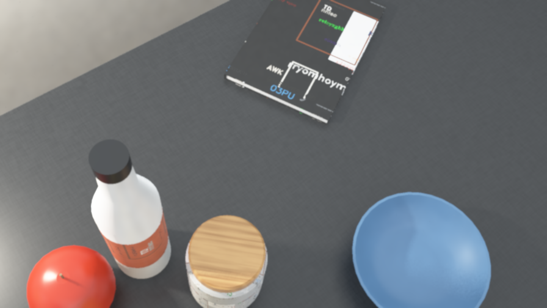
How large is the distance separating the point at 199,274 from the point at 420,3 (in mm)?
536

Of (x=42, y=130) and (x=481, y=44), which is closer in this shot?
(x=42, y=130)

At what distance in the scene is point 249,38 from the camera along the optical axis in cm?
77.1

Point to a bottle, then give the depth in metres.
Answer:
(128, 212), 0.481 metres

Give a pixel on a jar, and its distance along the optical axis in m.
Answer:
[226, 263], 0.538 m

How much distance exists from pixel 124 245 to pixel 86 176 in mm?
180

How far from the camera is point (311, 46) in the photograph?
0.775 metres

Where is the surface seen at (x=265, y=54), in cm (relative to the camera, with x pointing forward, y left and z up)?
(76.1, 1.0, 13.2)

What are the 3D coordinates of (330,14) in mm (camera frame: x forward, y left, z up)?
(803, -80, 195)

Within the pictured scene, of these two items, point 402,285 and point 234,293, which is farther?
point 402,285

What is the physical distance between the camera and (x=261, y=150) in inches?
27.85

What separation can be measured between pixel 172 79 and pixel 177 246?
0.739ft

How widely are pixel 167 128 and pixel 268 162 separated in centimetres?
13.3

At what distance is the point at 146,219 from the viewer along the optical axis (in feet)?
1.637

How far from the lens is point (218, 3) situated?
125.7 centimetres

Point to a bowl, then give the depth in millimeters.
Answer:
(420, 254), 658 millimeters

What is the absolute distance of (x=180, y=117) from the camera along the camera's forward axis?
2.357 ft

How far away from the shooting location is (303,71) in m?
0.754

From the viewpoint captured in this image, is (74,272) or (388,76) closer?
(74,272)

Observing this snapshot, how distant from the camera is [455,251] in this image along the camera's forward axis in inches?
25.81
